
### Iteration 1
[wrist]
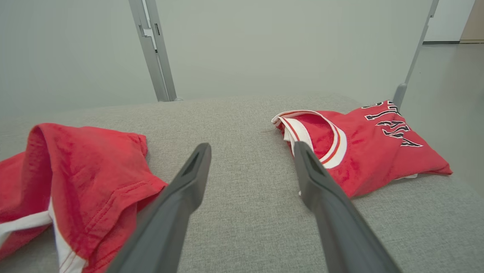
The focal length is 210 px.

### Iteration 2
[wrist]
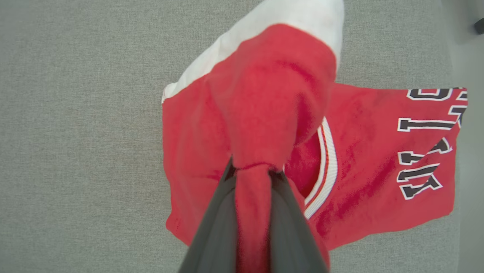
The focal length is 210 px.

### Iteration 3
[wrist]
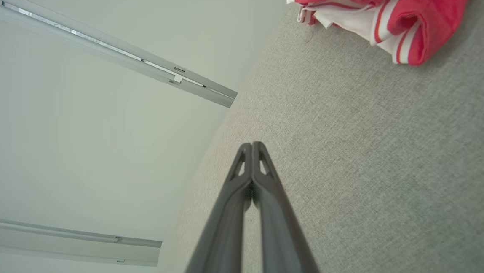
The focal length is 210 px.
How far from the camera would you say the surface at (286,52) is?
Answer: About 12.0 inches.
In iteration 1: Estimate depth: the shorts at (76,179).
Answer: The depth is 7.1 inches.
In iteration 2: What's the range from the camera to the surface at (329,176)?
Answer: Depth: 7.3 inches.
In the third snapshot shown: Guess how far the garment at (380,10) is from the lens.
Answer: Estimated at 5.4 inches.
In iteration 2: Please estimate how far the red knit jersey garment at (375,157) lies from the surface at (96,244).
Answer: About 11.9 inches apart.
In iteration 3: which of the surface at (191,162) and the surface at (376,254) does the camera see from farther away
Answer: The surface at (191,162), I'd say.
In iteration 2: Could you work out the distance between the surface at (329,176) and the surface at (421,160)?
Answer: Around 3.4 inches, point to point.
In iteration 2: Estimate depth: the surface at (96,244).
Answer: 8.9 inches or so.
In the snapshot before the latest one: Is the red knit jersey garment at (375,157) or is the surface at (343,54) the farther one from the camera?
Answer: It's the surface at (343,54).
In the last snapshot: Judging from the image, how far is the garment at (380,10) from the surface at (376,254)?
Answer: About 6.4 inches apart.
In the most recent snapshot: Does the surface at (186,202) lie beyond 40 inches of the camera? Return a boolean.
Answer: false
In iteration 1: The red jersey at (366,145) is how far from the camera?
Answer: Approximately 10.0 inches.
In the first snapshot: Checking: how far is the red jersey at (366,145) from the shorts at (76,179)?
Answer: approx 12.1 inches
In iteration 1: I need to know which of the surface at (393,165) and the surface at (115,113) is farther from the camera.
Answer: Probably the surface at (115,113).
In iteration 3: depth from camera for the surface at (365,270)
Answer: That's 5.3 inches.
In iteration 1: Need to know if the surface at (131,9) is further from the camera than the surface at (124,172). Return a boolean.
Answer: true
